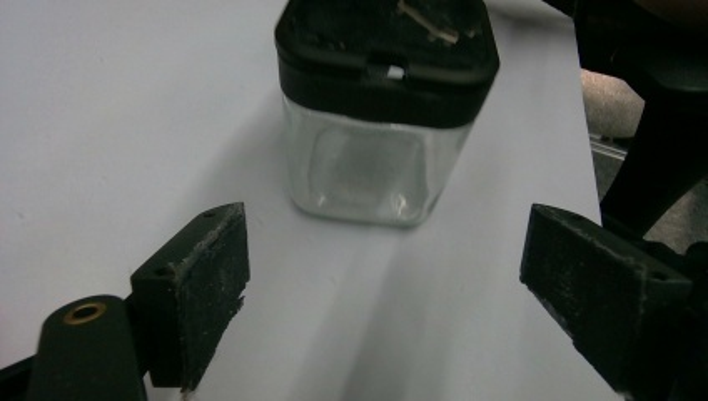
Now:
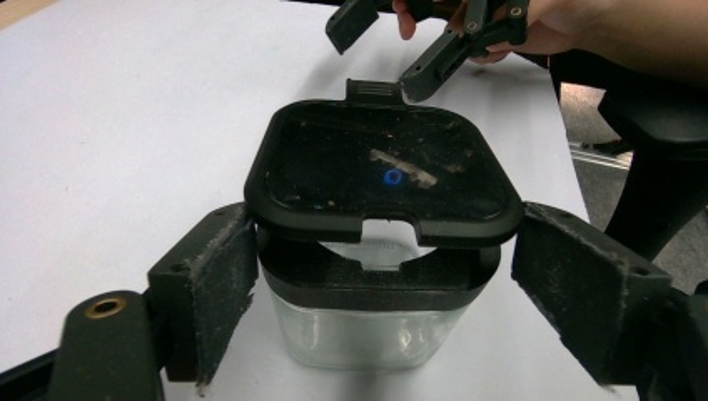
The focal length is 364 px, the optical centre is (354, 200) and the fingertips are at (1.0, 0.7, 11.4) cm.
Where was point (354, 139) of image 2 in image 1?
[369, 2]
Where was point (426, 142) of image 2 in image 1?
[434, 9]
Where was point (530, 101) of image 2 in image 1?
[549, 47]
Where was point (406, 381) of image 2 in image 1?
[403, 241]
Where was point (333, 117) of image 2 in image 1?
out of view
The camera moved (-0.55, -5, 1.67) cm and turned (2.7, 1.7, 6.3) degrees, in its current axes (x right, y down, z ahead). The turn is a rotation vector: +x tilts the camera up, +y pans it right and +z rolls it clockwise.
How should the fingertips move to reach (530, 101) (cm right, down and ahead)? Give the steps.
In image 1: (549, 47)
Lens distortion: small
Without the rotation = (549, 47) rotated by (-2.7, -1.7, -6.3) degrees = (515, 50)
Disparity in y = 50 − 101 = -51 px
Pixels from centre = 50 − 200 = -150 px
Depth = (focal length × move down − pixels from centre × move ahead) / disparity = (364 × (-5) − (-150) × 1.67) / (-51) = (-1820 − (-250.5)) / (-51) = -1569.5 / (-51) = 30.8 cm
Right of the camera ≈ 15.0 cm
Down from the camera ≈ -8.5 cm
Offset = (right, down, depth) − fingertips = (15.0, -8.5, 30.8) − (1.0, 0.7, 11.4) = (14.0, -9.2, 19.4) cm
Between the fingers? no
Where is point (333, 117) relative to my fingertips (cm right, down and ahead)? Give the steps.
In image 1: out of view, so can't triangulate
Estimated depth ≈ 12.0 cm
Right of the camera = (x − centre x) × depth / focal length = (333 − 354) × 12.0 / 364 = -0.7 cm
Down from the camera = (y − centre y) × depth / focal length = (117 − 200) × 12.0 / 364 = -2.7 cm
Offset = (right, down, depth) − fingertips = (-0.7, -2.7, 12.0) − (1.0, 0.7, 11.4) = (-1.7, -3.4, 0.6) cm
Between the fingers? no
